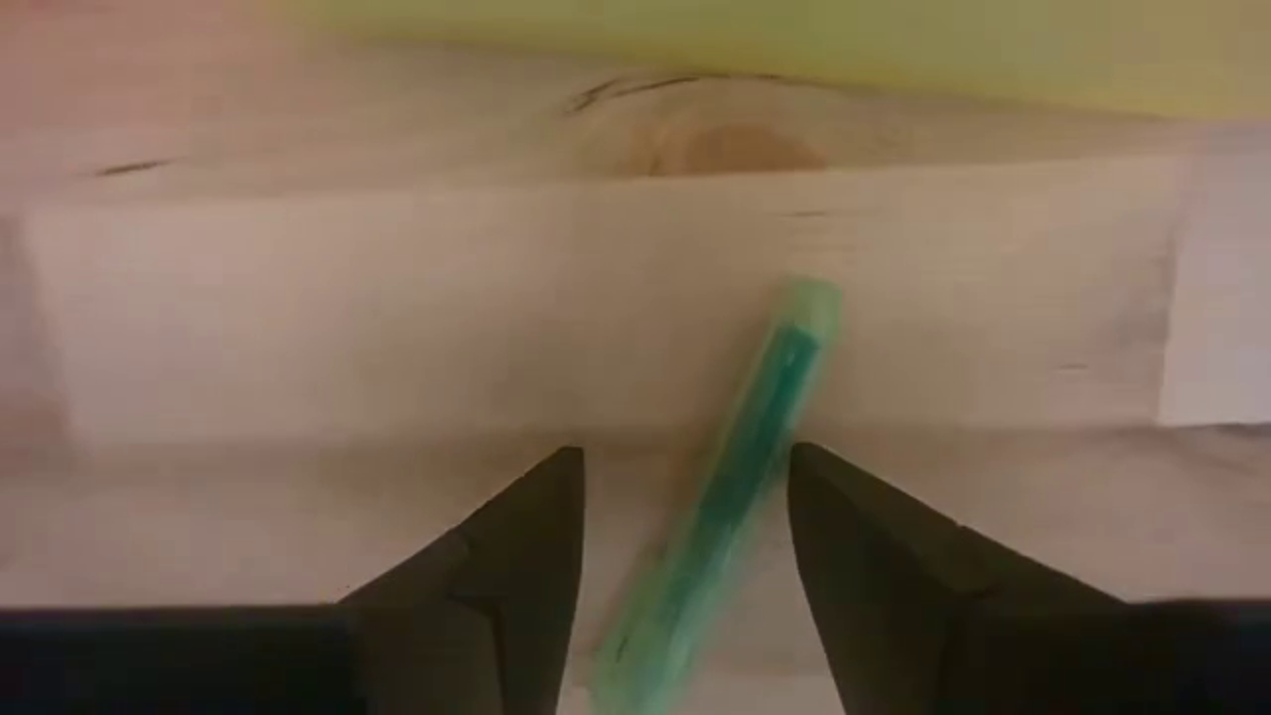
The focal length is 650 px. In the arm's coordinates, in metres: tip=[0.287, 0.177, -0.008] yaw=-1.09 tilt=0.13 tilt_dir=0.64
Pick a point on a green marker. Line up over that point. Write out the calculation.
Green marker: at (733, 467)
Spot straight below the gripper: (690, 459)
Error right in the picture ≈ 0.007 m
Error up in the picture ≈ -0.001 m
Picture right, in the arm's axes = (cos(yaw), sin(yaw)) = (cos(-1.09), sin(-1.09)) = (0.462, -0.887)
Picture up, in the arm's axes = (-sin(yaw), cos(yaw)) = (0.887, 0.462)
Move = error right * picture right + error up * picture up = 0.007 * (0.462, -0.887) + (-0.001) * (0.887, 0.462) = (0.002, -0.007) m
Goal = tip + move = (0.287, 0.177) + (0.002, -0.007) = (0.289, 0.170) m
Distance to move = sqrt(0.002^2 + (-0.007)^2) = 0.007 m
Lined up already (within 0.02 m)? 0.007 < 0.02, so yes
